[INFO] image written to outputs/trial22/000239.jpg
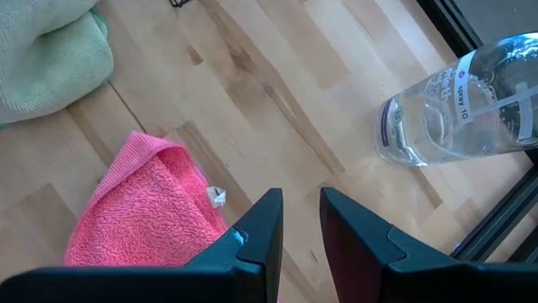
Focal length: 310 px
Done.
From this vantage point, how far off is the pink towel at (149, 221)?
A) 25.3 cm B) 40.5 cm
A)
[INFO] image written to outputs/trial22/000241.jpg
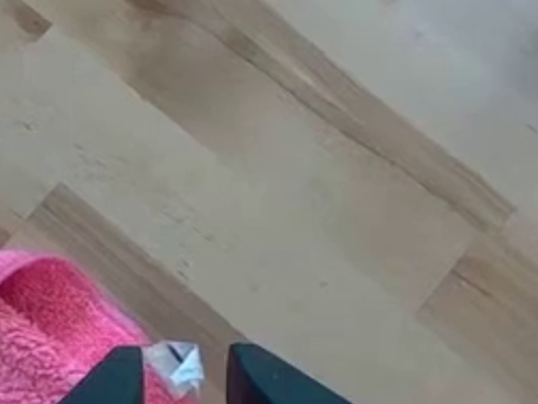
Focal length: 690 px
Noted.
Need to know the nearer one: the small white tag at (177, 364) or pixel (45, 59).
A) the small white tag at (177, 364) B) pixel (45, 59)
A)
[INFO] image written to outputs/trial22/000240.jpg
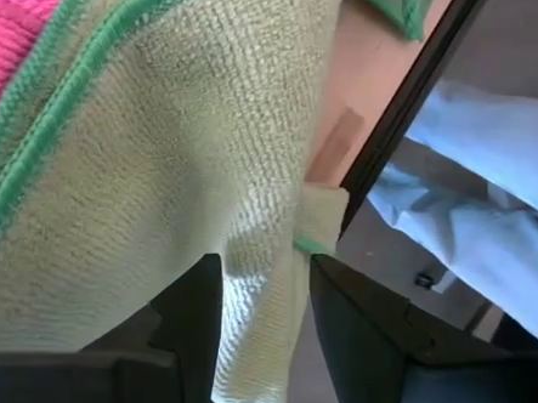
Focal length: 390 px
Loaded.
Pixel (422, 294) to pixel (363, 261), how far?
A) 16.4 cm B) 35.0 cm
B)
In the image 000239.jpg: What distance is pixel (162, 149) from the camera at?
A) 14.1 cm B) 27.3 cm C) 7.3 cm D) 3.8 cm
B)
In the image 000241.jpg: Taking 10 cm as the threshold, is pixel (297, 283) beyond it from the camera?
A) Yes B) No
A)
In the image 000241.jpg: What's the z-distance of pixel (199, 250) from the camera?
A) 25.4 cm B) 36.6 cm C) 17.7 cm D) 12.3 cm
A)
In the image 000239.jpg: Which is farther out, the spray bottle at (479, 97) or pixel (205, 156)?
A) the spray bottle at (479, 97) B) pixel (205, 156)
B)
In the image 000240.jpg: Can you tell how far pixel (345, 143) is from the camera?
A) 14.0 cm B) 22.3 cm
B)
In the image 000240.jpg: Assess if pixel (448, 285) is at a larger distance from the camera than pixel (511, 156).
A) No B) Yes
B)
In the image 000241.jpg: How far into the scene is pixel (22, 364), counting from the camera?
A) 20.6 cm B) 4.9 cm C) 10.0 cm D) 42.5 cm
A)
